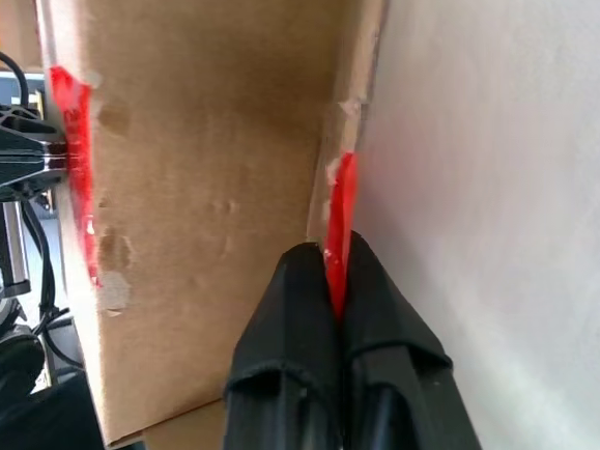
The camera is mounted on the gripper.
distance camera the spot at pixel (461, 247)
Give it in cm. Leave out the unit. 9.9
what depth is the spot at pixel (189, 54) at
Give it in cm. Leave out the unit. 7.7
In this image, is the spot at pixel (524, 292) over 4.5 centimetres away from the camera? Yes.
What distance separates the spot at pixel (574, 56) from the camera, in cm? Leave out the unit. 7.4
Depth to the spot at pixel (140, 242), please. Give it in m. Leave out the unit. 0.093
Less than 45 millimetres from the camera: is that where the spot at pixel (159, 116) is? No.
